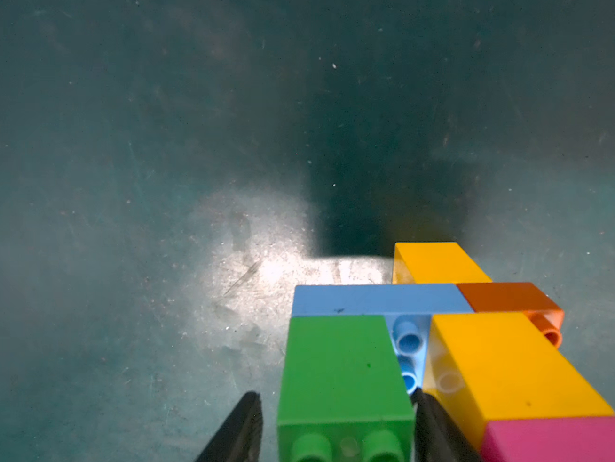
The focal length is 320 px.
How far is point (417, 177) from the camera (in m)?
0.15
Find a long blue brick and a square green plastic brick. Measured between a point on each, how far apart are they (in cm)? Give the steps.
Long blue brick: at (408, 304), depth ≈ 10.9 cm
Square green plastic brick: at (346, 412), depth ≈ 7.4 cm
Gap across the image ≈ 2.8 cm
Depth gap = 10.9 − 7.4 = 3.5 cm
Distance = √(gap across the image² + depth gap²) = √(2.8² + 3.5²) = 4.5 cm
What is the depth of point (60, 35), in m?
0.12
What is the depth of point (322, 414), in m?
0.07
